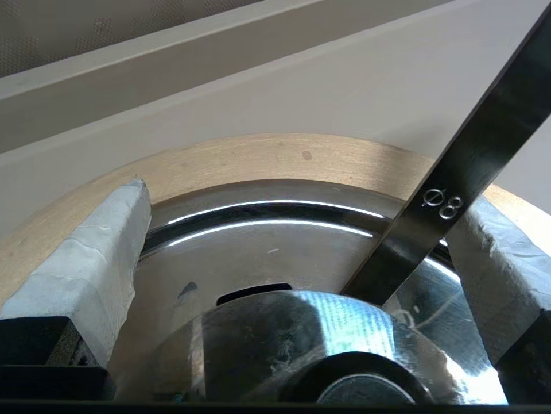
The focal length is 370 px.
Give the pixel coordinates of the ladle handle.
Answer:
[483,144]

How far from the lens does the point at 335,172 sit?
0.534 feet

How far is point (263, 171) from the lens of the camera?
6.40 inches

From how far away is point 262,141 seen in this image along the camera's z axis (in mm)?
169

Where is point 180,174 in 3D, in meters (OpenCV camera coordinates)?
(-0.041, -0.014, 0.159)

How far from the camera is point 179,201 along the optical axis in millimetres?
157

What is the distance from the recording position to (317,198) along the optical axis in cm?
15.9

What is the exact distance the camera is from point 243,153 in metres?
0.165

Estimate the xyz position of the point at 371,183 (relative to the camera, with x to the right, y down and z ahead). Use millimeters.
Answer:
(40, -10, 160)

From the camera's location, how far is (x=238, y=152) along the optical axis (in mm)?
165

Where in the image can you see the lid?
(259, 252)

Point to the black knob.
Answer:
(363, 384)

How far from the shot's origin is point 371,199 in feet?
0.516

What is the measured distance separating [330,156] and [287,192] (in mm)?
26
